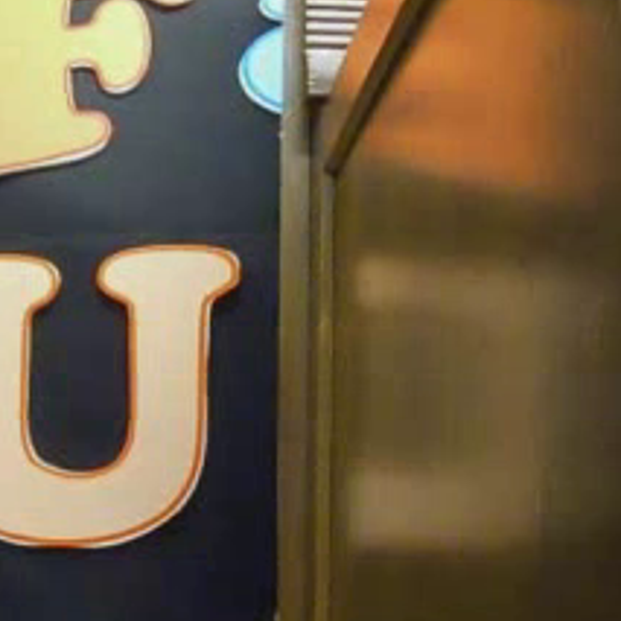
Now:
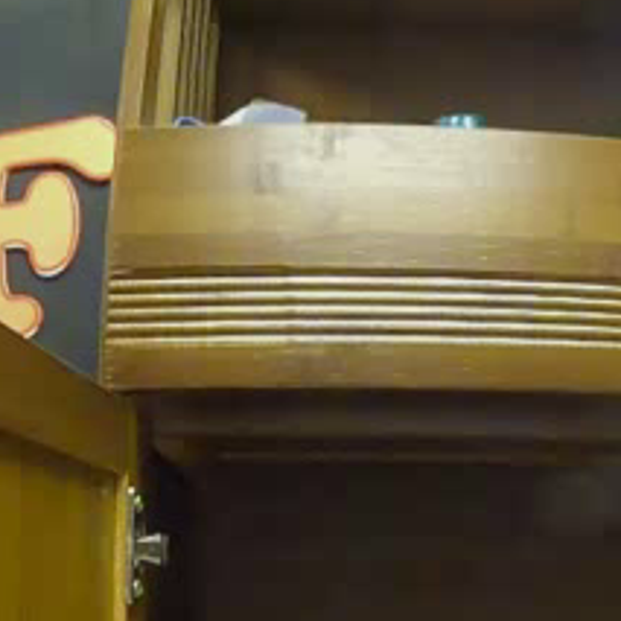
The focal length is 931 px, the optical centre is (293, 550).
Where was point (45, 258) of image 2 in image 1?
[114, 76]
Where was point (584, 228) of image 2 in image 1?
out of view
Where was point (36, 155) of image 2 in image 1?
out of view
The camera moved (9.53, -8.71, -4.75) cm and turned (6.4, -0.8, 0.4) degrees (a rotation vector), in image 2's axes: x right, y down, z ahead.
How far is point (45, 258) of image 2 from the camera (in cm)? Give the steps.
Same point in image 1: (114, 76)
Lens distortion: too large to triangulate
Depth ≈ 93.1 cm
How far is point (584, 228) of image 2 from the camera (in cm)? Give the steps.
Same point in image 1: out of view, so can't triangulate
Depth ≈ 40.6 cm
